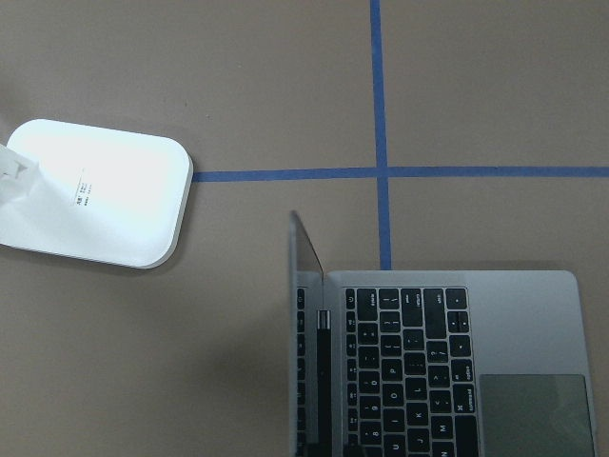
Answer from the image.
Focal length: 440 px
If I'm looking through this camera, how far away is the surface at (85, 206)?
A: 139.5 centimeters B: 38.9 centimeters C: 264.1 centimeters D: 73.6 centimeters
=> B: 38.9 centimeters
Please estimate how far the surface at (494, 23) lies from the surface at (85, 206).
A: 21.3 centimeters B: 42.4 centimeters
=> B: 42.4 centimeters
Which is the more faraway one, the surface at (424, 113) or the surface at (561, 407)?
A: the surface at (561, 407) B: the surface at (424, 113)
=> B: the surface at (424, 113)
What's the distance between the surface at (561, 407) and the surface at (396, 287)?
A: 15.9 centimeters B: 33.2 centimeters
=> A: 15.9 centimeters
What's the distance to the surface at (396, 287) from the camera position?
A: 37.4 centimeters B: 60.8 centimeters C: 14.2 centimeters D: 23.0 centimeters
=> A: 37.4 centimeters
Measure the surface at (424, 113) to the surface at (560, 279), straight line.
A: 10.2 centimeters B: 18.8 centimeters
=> B: 18.8 centimeters
